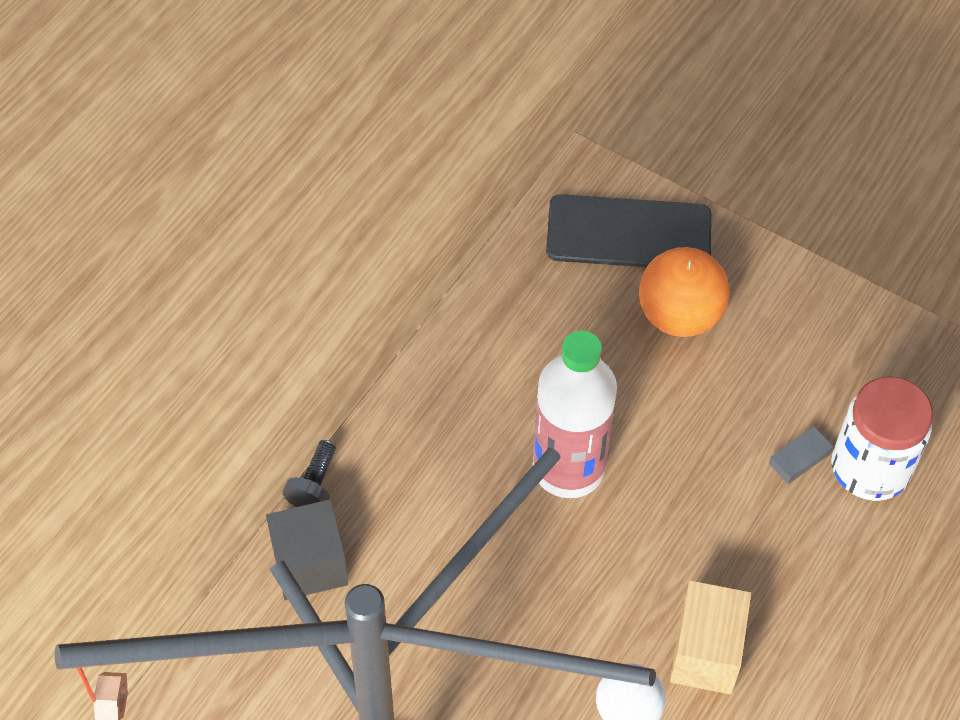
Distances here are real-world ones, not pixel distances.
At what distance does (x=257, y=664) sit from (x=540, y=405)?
308 mm

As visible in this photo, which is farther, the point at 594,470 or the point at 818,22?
the point at 818,22

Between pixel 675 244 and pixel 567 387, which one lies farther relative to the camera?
pixel 675 244

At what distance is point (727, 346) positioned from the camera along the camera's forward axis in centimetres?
162.2

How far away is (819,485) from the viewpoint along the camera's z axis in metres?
1.55

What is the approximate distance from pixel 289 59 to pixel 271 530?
1282 millimetres

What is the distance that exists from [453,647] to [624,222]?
2.396 feet

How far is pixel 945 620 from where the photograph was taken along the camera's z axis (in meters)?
1.49

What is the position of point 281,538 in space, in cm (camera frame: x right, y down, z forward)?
(-15.9, 14.3, 145.9)

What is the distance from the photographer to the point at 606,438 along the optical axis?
4.859 feet

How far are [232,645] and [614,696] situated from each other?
0.707 feet

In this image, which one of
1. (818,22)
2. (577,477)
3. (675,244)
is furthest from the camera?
(818,22)

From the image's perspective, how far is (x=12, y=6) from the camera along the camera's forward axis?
2655mm

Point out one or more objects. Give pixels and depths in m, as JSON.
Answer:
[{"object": "phone", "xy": [623, 229], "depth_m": 1.679}, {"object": "bolt", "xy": [312, 478], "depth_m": 1.519}]

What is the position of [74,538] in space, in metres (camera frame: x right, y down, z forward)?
(-0.491, 0.216, 2.204)

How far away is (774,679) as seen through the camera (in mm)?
1457

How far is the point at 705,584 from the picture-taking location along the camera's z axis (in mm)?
1437

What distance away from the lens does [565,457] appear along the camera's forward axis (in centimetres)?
148.1
